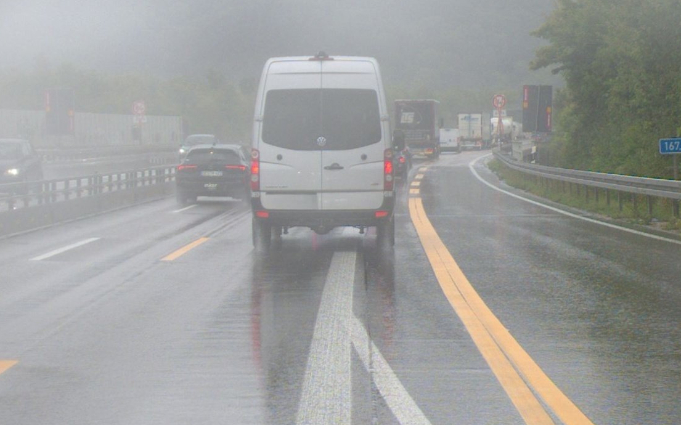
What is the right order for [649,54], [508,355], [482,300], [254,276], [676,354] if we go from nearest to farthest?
[508,355], [482,300], [254,276], [676,354], [649,54]

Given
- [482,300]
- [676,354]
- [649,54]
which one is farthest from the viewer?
[649,54]

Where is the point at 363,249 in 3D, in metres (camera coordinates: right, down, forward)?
(0.30, 0.48, 27.92)

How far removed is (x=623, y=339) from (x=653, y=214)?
4.65 m

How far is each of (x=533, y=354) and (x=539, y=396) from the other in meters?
2.42

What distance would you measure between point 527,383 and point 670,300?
79.6 ft

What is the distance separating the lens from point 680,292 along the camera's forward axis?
36.9 meters

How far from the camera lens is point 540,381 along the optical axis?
13051 millimetres

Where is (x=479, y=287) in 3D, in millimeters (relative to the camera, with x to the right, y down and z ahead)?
(1373, 733, 20860)

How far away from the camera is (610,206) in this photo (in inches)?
1782

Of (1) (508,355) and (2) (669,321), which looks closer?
(1) (508,355)

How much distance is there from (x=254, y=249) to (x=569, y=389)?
1549cm

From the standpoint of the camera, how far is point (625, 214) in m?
42.1

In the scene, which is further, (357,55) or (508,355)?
(357,55)

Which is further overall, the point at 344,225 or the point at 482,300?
the point at 344,225

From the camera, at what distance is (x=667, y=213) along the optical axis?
39.3 m

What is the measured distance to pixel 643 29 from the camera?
74193mm

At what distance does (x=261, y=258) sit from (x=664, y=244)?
11.4 m

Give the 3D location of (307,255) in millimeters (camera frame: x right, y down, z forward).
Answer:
(-437, 571, 27930)

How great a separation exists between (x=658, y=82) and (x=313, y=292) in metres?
38.7

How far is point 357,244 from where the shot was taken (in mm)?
28392

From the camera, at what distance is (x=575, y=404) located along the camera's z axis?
12033mm

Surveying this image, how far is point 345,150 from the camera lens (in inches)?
1095
